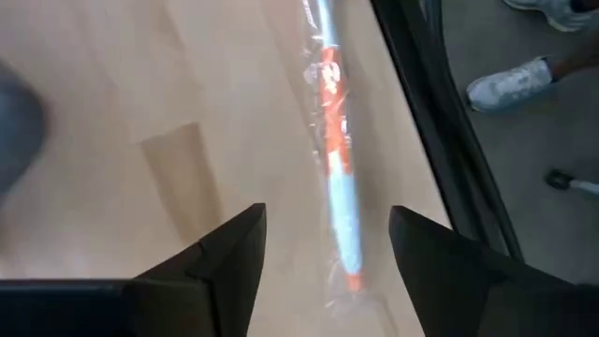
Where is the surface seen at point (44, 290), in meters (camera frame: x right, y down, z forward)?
(-0.029, 0.014, 0.034)

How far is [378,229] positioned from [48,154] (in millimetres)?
173

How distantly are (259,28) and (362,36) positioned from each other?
0.051m

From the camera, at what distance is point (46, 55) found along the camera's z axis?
0.491ft

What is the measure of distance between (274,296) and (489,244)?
11.5 centimetres

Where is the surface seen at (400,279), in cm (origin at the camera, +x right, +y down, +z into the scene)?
(5.1, 5.7, 15.8)

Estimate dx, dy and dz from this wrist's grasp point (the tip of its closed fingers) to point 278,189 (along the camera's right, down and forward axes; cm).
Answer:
(-2.2, -1.0, 4.5)

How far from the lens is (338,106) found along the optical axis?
0.148 m

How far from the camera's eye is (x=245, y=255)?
82 millimetres

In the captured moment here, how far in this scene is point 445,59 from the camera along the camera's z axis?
0.460 ft

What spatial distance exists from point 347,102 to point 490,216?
3.73 inches

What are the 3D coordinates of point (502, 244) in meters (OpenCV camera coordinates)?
(0.104, 0.038, 0.156)

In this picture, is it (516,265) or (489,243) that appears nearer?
(516,265)

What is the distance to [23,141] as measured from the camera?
14.4 cm

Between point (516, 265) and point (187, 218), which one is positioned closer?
point (516, 265)

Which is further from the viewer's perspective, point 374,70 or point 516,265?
point 374,70

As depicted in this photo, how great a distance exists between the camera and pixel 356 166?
0.153 metres

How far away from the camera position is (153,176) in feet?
0.504

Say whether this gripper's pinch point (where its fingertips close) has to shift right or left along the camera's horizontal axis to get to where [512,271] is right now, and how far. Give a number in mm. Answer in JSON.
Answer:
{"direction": "right", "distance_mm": 33}

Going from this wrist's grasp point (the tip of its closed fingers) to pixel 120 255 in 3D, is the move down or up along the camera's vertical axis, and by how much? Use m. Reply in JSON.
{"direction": "down", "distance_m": 0.025}

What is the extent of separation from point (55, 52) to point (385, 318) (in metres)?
0.216

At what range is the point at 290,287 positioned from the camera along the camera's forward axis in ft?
0.518

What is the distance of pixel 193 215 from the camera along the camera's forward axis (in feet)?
0.509

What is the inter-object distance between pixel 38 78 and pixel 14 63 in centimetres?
1.3

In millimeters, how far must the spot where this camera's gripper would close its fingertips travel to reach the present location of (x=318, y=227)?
48
